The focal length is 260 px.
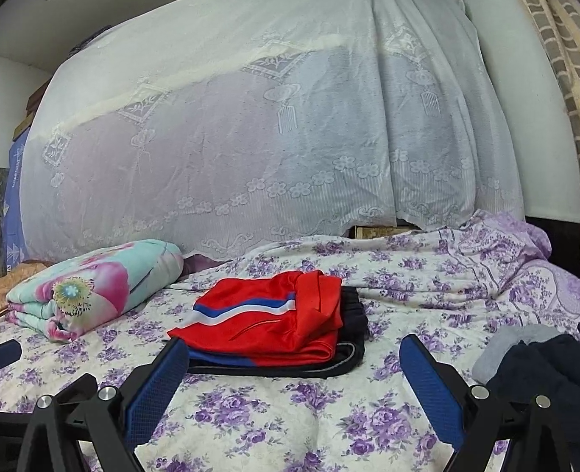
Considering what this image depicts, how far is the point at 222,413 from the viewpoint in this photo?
211 millimetres

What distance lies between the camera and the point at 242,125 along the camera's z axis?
0.662m

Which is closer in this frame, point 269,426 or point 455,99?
point 269,426

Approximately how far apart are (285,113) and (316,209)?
270 mm

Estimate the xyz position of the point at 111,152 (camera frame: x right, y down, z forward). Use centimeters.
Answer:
(-59.6, -29.7, 69.5)

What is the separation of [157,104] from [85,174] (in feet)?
1.173

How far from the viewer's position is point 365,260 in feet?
1.726

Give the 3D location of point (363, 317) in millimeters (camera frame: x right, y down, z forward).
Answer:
(99, 109, 330)

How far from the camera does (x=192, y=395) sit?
0.790 ft

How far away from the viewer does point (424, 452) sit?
0.135 metres

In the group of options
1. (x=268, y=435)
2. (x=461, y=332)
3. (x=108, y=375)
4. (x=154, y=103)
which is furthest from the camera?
(x=154, y=103)

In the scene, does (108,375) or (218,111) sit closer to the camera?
(108,375)

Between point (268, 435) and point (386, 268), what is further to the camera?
point (386, 268)

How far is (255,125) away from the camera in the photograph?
2.145 ft

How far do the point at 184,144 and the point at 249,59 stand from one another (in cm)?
32.6

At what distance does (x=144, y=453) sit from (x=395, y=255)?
55.5 centimetres

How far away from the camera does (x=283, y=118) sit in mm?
634

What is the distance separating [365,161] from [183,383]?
1.874 feet

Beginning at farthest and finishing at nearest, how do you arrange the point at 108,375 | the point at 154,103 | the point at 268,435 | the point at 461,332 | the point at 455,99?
1. the point at 154,103
2. the point at 455,99
3. the point at 461,332
4. the point at 108,375
5. the point at 268,435

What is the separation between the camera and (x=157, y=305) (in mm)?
527

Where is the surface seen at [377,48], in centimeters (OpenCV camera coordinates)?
(24.6, -56.1, 59.0)

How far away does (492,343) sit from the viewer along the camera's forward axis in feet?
0.701

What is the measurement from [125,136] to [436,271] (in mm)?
956
